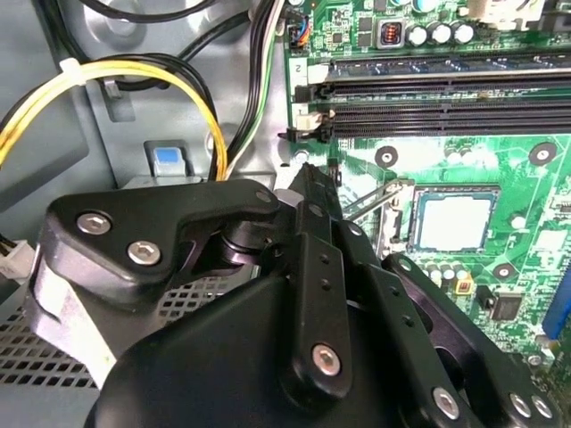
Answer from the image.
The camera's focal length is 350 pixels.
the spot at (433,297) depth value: 11 cm
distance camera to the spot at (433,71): 13 cm
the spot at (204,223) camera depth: 10 cm
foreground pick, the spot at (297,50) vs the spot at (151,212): the spot at (151,212)
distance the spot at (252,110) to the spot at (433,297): 11 cm
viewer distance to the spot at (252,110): 17 cm
